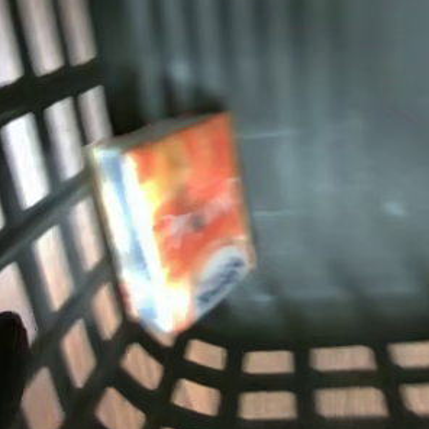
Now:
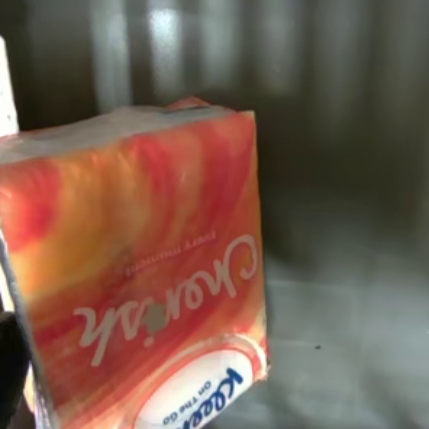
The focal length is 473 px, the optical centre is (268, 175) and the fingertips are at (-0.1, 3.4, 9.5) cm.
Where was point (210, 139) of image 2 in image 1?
[212, 127]
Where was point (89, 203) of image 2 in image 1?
[166, 161]
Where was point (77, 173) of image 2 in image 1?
[160, 146]
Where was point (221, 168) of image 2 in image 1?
[214, 144]
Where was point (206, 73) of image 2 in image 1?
[204, 95]
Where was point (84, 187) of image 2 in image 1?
[164, 153]
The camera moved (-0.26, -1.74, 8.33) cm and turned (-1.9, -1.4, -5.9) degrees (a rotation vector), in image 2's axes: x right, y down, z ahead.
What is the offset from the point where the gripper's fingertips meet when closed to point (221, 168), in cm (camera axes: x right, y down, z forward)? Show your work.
Same point in image 1: (214, 144)
Lens distortion: small
Without the rotation = (214, 144) rotated by (1.9, 1.4, 5.9) degrees = (230, 124)
Disparity in y = 124 − 168 = -44 px
Pixels from centre = 124 − 175 = -51 px
Depth = (focal length × move down − pixels from centre × move ahead) / disparity = (473 × (-1.74) − (-51) × 8.33) / (-44) = (-823.02 − (-424.83)) / (-44) = -398.19 / (-44) = 9.0 cm
Right of the camera = (x − centre x) × depth / focal length = (221 − 268) × 9.0 / 473 = -0.9 cm
Down from the camera = (y − centre y) × depth / focal length = (168 − 175) × 9.0 / 473 = -0.1 cm
From the fingertips = (right, down, depth) − fingertips = (-0.9, -0.1, 9.0) − (-0.1, 3.4, 9.5) = (-0.8, -3.5, -0.5) cm
Would the fingertips close on that exact spot? no
